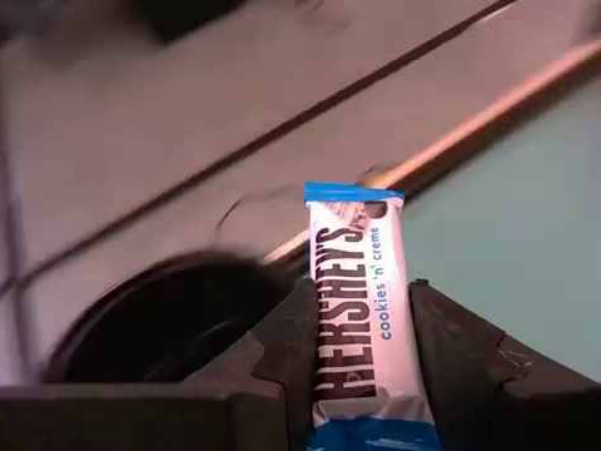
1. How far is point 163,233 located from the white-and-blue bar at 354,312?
1.556 metres
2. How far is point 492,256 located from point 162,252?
1.344 metres
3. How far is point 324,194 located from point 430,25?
2.171 metres
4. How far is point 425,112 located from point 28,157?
1.830 metres
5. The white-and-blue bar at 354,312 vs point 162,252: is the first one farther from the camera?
no
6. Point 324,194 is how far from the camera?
0.124 metres
